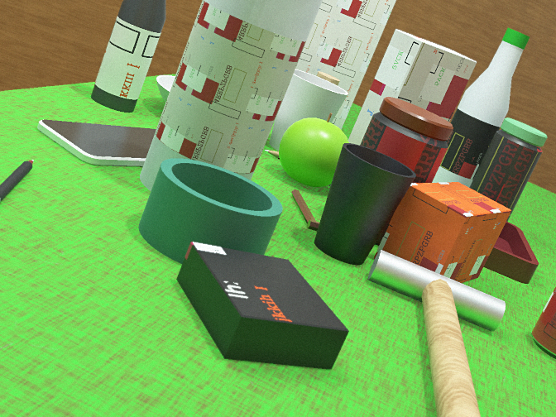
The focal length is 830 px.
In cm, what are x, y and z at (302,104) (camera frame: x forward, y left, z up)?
(94.8, -2.8, 11.9)

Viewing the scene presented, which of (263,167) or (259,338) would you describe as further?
(263,167)

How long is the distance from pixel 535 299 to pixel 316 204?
23.6cm

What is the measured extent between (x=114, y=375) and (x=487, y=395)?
10.52 inches

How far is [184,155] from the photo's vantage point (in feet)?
2.152

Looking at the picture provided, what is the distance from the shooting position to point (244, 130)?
25.73 inches

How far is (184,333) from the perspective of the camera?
473mm

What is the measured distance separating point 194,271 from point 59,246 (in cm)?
8.4

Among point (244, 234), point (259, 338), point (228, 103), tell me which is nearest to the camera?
point (259, 338)

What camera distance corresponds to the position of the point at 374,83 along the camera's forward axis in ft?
2.880

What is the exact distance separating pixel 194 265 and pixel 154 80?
60.0 cm

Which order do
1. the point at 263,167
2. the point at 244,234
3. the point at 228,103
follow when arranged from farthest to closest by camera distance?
1. the point at 263,167
2. the point at 228,103
3. the point at 244,234

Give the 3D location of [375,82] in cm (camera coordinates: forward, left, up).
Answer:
(87.7, -10.3, 13.4)

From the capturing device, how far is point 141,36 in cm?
84.2

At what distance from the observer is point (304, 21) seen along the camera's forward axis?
640 mm

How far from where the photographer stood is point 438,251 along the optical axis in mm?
698

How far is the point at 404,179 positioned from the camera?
0.669 metres

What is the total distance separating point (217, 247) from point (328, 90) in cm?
44.6

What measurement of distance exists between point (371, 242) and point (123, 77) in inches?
12.88

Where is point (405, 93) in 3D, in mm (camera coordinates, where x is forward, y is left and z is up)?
(856, -132, 120)

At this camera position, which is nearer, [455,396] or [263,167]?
[455,396]

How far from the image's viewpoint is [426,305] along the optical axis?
62.6 centimetres
